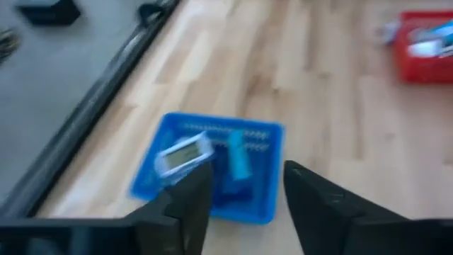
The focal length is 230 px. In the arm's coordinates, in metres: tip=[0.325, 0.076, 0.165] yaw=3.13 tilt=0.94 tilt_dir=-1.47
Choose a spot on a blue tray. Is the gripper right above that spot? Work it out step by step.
Blue tray: pixel (249, 207)
Spot straight below the gripper: (260, 224)
Error right in the picture ≈ -0.013 m
Error up in the picture ≈ 0.029 m
Picture right, in the arm's axes = (cos(yaw), sin(yaw)) = (cos(3.13), sin(3.13)) = (-1.000, 0.012)
Picture up, in the arm's axes = (-sin(yaw), cos(yaw)) = (-0.012, -1.000)
Move = error right × picture right + error up × picture up = -0.013 × (-1.000, 0.012) + 0.029 × (-0.012, -1.000) = (0.013, -0.029) m
New position = tip + move = (0.325, 0.076) + (0.013, -0.029) = (0.338, 0.047) m
Distance to move = √(0.013² + (-0.029)²) = 0.032 m
Lined up (within 0.02 m)? 0.032 ≥ 0.02, so no
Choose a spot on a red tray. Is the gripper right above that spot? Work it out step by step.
Red tray: pixel (422, 70)
Spot straight below the gripper: (260, 224)
Error right in the picture ≈ 0.243 m
Error up in the picture ≈ 0.202 m
Picture right, in the arm's axes = (cos(yaw), sin(yaw)) = (cos(3.13), sin(3.13)) = (-1.000, 0.012)
Picture up, in the arm's axes = (-sin(yaw), cos(yaw)) = (-0.012, -1.000)
Move = error right × picture right + error up × picture up = 0.243 × (-1.000, 0.012) + 0.202 × (-0.012, -1.000) = (-0.245, -0.199) m
New position = tip + move = (0.325, 0.076) + (-0.245, -0.199) = (0.080, -0.123) m
Distance to move = √((-0.245)² + (-0.199)²) = 0.316 m
Lined up (within 0.02 m)? 0.316 ≥ 0.02, so no
